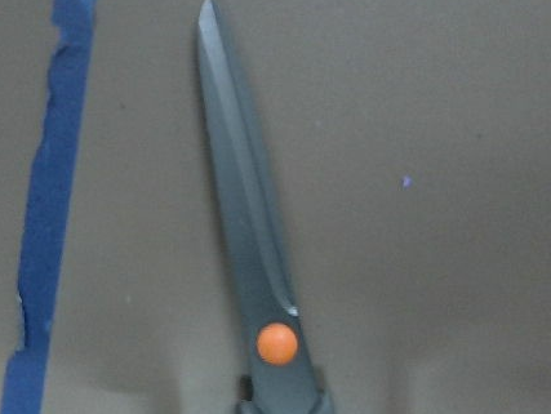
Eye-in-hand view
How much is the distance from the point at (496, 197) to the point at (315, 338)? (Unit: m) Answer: About 0.058 m apart.
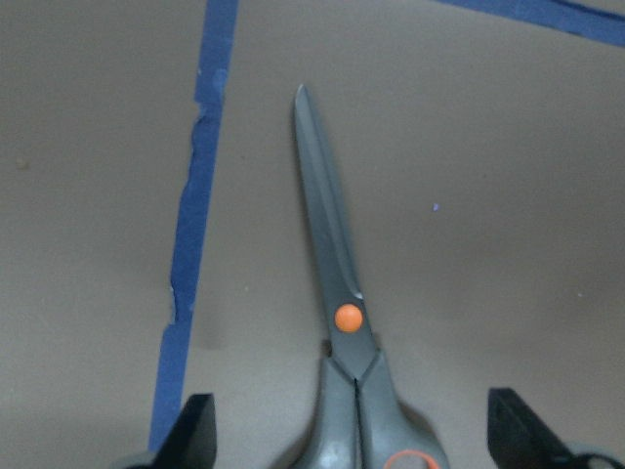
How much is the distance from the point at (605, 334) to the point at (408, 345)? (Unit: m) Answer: About 0.080 m apart.
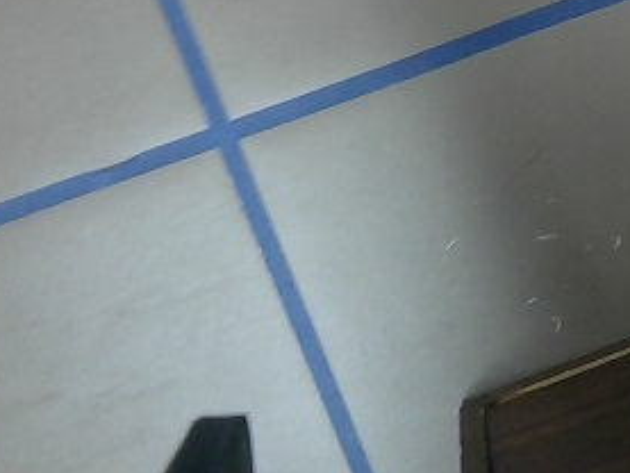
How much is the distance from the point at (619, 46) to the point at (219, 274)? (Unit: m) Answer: About 0.218 m apart.
